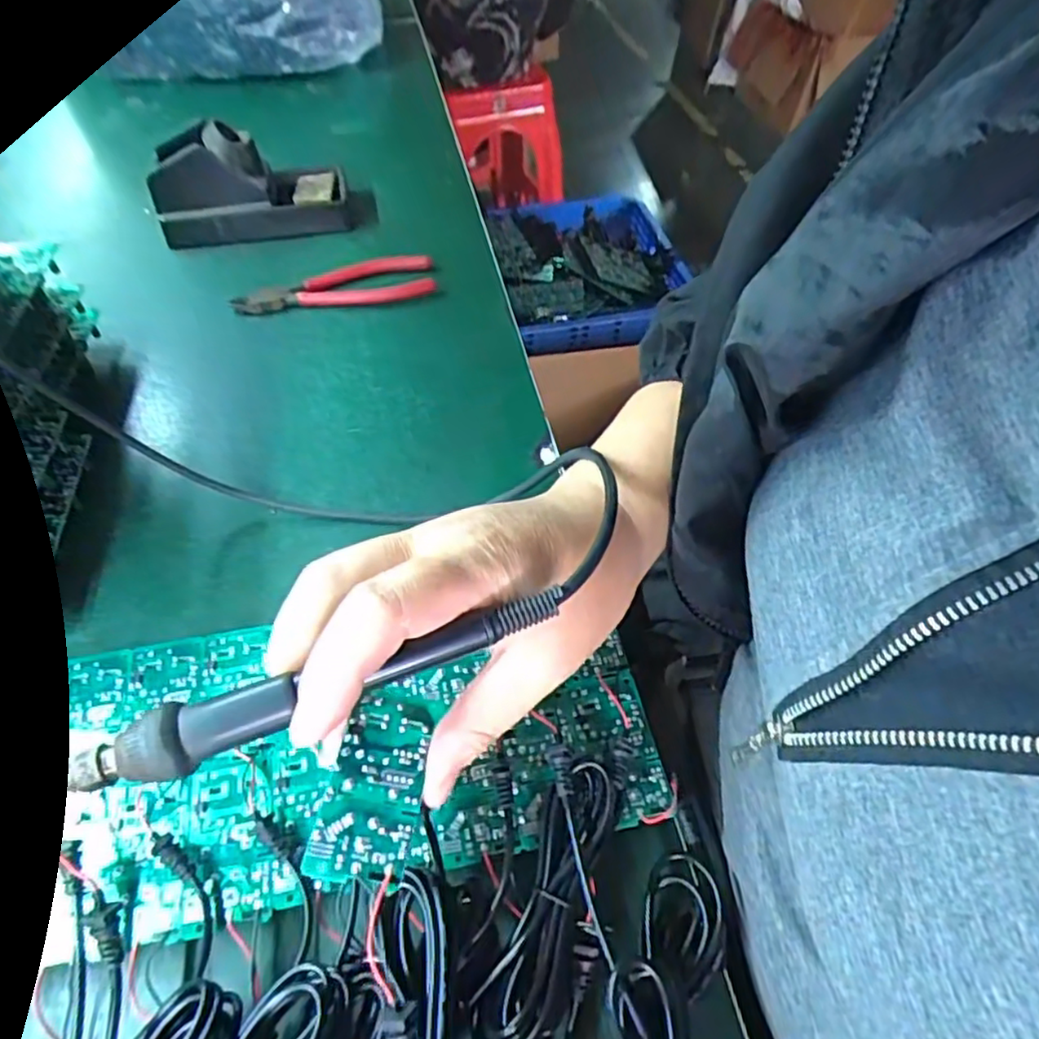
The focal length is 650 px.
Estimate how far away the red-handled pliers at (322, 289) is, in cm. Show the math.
Edges: (231, 306), (432, 272)
Actual span parallel to the image plane ≈ 15.4 cm
Span in the image = √((432 - 231)² + (306 - 272)²) = 204 px
Depth = focal length · actual span / span in the image = 650 · 15.4 / 204 = 49.1 cm
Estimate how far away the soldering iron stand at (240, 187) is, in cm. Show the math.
Edges: (148, 192), (342, 173)
Actual span parallel to the image plane ≈ 15.3 cm
Span in the image = √((342 - 148)² + (192 - 173)²) = 195 px
Depth = focal length · actual span / span in the image = 650 · 15.3 / 195 = 51.0 cm
